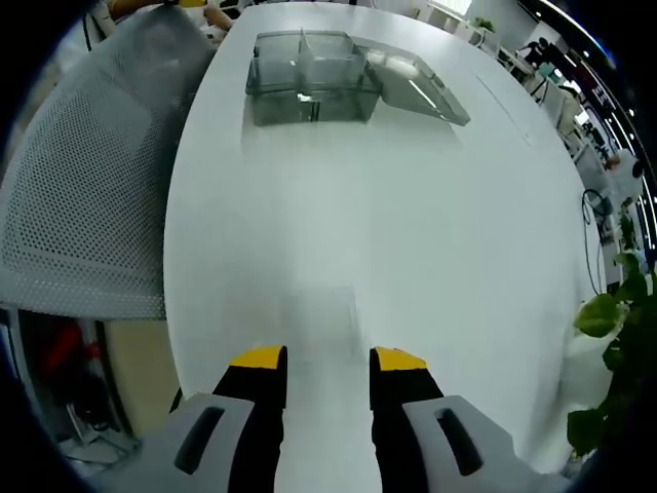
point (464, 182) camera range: 7in
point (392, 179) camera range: 7in
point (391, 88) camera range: 6in
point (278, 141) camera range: 7in
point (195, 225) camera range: 6in
